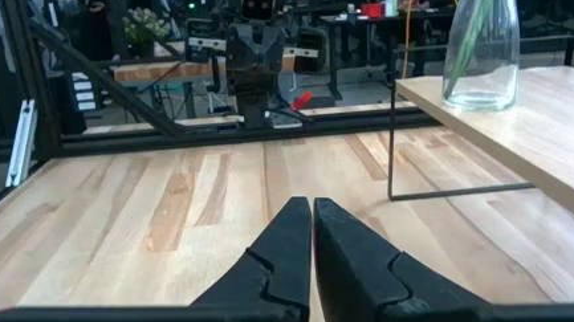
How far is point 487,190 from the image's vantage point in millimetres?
525

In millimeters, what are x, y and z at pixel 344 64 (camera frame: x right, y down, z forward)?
(609, -1042, 4607)

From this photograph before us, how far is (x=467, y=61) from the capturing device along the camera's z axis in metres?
0.340

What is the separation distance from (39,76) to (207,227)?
0.423 m

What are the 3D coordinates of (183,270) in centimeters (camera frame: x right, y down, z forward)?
(-9.9, 10.5, 41.3)

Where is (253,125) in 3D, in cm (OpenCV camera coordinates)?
(-5.9, -6.3, 75.7)

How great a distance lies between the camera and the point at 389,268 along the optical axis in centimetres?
6.8

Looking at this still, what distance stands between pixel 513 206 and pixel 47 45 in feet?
2.310

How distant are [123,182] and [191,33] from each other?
0.785ft

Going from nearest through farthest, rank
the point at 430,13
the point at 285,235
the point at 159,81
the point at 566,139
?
the point at 285,235 → the point at 566,139 → the point at 159,81 → the point at 430,13

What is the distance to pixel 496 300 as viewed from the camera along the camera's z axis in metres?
0.351

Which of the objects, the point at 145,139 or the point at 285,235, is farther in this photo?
the point at 145,139

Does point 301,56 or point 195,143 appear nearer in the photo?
point 301,56

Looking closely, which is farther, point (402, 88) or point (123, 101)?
point (123, 101)

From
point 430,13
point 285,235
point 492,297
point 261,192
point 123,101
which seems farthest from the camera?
point 430,13

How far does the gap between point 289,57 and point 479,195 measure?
0.992ft

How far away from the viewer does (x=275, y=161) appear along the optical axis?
664 millimetres

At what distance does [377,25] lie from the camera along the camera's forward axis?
4.184 m

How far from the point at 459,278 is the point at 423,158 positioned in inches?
11.02

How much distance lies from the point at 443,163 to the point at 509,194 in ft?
0.365

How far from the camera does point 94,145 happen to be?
74.1 centimetres

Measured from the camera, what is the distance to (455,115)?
1.099 ft

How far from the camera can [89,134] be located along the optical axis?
2.597 feet
